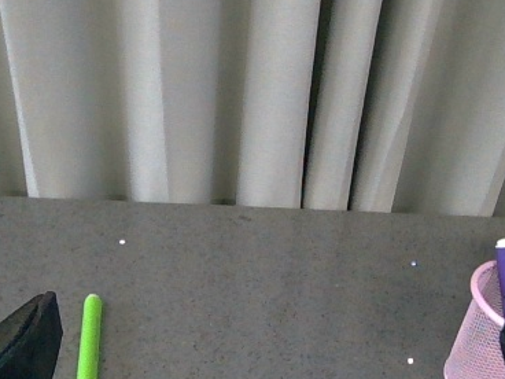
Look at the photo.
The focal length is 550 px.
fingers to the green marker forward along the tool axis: 0.252 m
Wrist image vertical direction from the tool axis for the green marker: down
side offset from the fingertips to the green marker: left: 0.122 m
